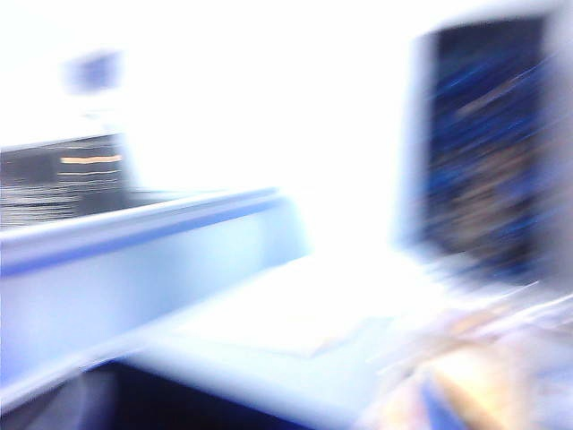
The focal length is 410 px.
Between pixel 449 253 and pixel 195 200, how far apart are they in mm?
417

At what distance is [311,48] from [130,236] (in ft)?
1.713

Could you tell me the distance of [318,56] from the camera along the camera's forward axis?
830 mm

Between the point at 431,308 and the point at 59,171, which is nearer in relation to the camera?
the point at 431,308

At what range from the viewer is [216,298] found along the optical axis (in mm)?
473

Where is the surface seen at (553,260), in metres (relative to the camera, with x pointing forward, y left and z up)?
(0.561, -0.359, -0.064)

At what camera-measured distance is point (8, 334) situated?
45.6 centimetres

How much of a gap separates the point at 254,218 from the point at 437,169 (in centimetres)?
36.2

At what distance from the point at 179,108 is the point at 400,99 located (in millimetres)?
585

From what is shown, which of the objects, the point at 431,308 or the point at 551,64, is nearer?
the point at 431,308

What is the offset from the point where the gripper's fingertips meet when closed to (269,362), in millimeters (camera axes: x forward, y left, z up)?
(229, 8, -81)

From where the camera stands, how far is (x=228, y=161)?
0.978 m

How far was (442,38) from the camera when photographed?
25.90 inches

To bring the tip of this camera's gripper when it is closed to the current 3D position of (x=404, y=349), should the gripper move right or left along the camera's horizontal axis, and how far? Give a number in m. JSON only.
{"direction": "right", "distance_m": 0.101}

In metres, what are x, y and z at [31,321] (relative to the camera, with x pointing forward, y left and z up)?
(0.479, 0.304, -0.126)

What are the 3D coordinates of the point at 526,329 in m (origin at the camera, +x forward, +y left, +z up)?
(0.356, -0.205, -0.101)

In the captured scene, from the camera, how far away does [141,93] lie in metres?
1.103

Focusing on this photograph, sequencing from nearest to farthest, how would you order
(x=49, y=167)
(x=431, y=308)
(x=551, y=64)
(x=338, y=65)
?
(x=431, y=308)
(x=551, y=64)
(x=338, y=65)
(x=49, y=167)

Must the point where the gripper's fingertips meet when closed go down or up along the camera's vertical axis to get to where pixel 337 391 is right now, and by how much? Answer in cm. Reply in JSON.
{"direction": "down", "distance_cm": 8.5}

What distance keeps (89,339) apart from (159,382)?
28.1cm

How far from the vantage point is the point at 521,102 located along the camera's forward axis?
59.4cm

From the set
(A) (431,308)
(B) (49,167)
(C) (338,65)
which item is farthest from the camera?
(B) (49,167)

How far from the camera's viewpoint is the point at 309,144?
34.15 inches

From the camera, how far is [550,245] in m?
0.563

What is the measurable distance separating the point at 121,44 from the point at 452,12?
0.878m

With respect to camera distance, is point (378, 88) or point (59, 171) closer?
point (378, 88)

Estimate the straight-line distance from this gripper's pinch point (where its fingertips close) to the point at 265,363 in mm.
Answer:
242
